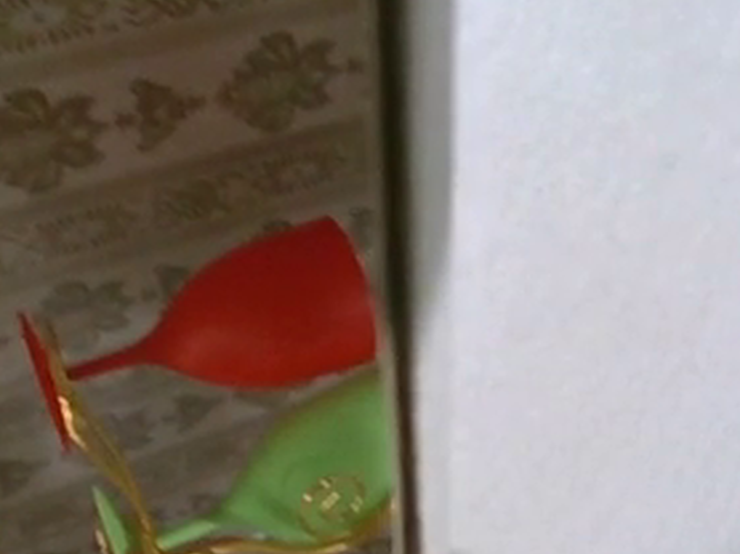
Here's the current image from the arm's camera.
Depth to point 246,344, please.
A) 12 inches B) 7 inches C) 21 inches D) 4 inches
C) 21 inches
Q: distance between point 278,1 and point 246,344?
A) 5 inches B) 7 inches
B) 7 inches
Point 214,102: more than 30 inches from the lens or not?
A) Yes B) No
B) No
